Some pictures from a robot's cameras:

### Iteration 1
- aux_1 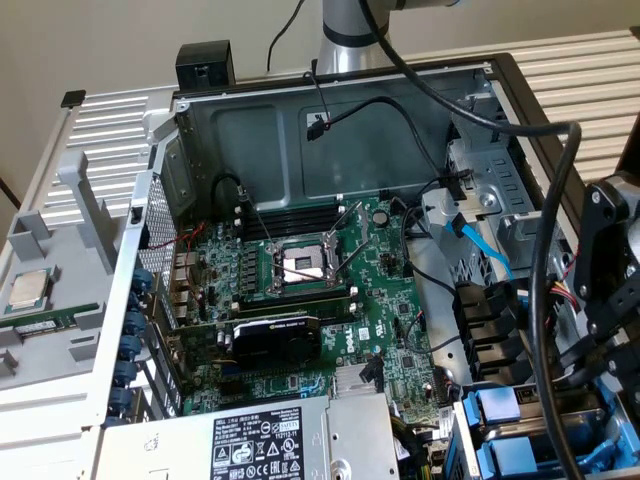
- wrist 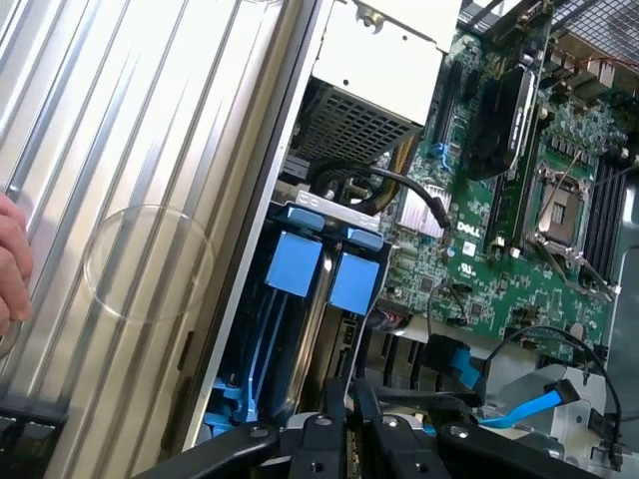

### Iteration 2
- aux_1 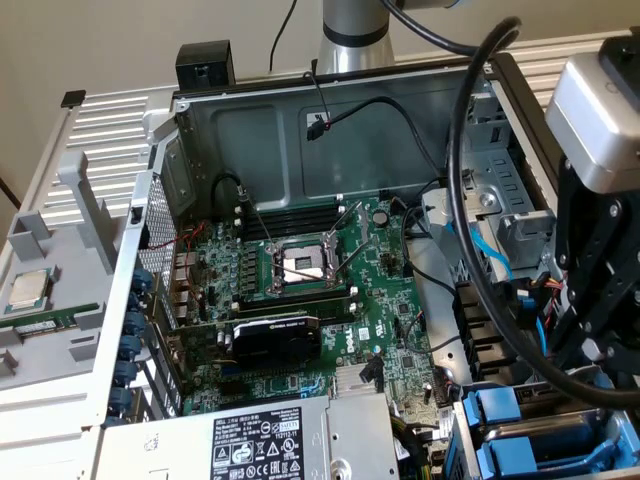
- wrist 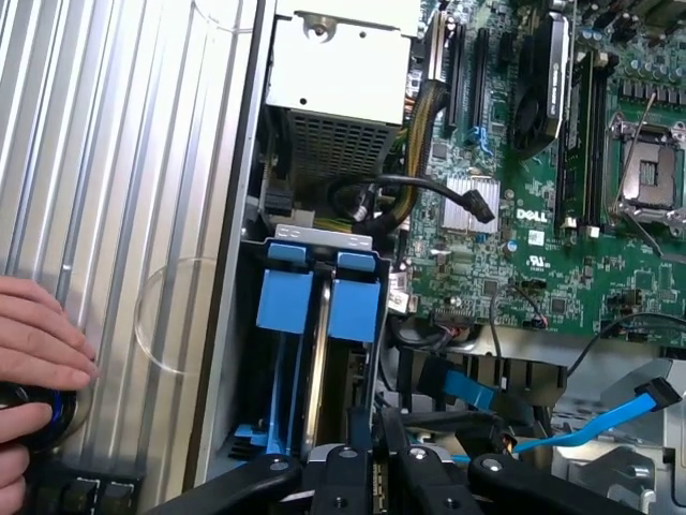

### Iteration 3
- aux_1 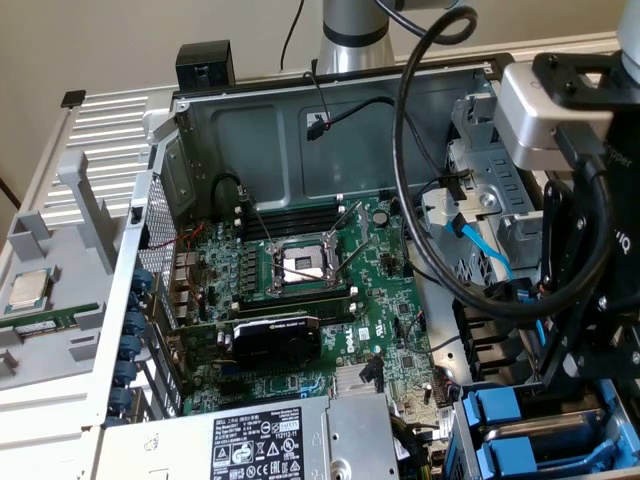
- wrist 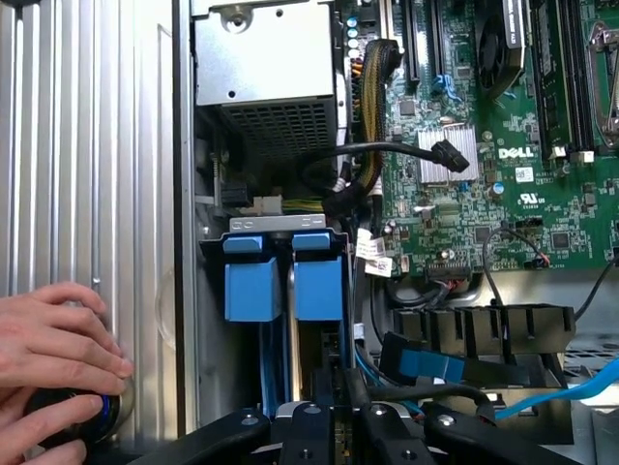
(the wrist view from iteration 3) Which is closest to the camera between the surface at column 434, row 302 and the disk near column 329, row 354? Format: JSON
{"result": "disk near column 329, row 354"}
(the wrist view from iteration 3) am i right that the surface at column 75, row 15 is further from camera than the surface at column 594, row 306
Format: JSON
{"result": true}
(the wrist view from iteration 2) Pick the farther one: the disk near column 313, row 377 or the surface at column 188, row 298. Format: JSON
{"result": "surface at column 188, row 298"}
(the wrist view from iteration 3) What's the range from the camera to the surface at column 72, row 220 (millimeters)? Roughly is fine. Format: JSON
{"result_mm": 358}
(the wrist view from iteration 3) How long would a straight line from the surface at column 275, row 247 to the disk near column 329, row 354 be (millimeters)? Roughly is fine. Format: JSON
{"result_mm": 55}
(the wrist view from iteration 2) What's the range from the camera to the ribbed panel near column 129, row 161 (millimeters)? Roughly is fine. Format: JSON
{"result_mm": 350}
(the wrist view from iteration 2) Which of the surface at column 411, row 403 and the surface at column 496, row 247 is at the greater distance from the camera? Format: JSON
{"result": "surface at column 496, row 247"}
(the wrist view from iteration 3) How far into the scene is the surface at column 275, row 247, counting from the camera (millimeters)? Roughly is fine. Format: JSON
{"result_mm": 181}
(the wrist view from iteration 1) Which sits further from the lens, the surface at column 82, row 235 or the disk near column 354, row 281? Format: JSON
{"result": "surface at column 82, row 235"}
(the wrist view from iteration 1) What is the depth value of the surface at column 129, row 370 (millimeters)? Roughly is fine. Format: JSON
{"result_mm": 304}
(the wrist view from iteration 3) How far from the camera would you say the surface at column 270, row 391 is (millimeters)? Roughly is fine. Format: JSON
{"result_mm": 193}
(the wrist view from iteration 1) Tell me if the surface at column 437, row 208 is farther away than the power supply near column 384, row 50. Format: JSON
{"result": true}
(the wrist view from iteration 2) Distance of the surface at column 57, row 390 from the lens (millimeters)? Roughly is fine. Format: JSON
{"result_mm": 290}
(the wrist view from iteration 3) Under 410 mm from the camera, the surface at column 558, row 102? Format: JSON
{"result": true}
